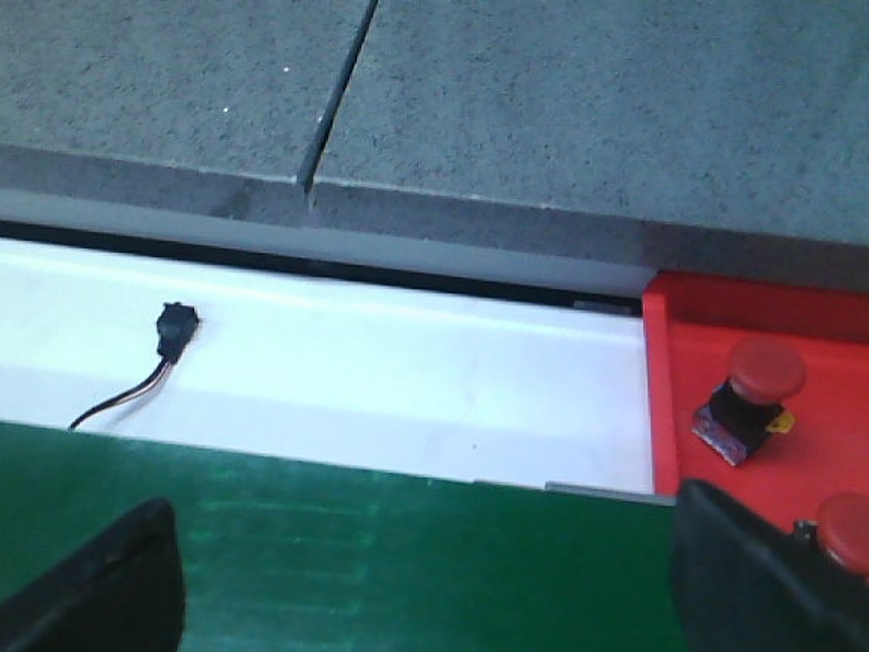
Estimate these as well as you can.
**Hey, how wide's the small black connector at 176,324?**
Approximately 0.9 inches.

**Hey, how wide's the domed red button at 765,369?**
Approximately 1.4 inches.

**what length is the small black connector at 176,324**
Approximately 1.4 inches.

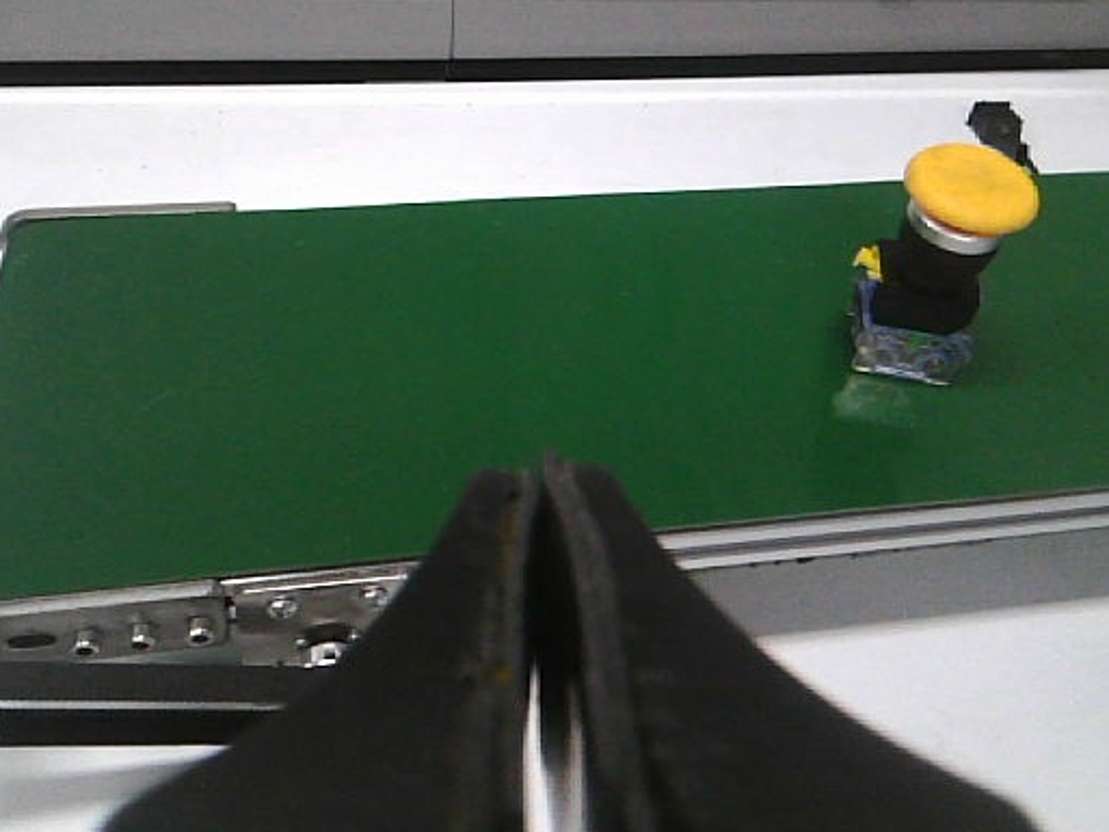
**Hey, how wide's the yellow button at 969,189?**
Approximately 1.5 inches.

